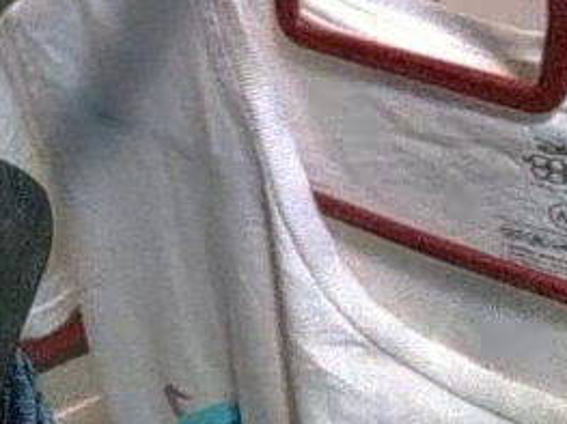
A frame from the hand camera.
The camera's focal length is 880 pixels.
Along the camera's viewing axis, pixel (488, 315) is 11.4 inches out.
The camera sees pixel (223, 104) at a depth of 11.6 inches.
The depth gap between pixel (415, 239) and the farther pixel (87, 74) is 2.2 inches.
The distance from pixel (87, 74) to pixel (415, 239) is 5.7 inches.
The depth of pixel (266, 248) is 12.1 inches.
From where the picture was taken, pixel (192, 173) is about 12.6 inches away.
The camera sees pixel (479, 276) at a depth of 11.2 inches.
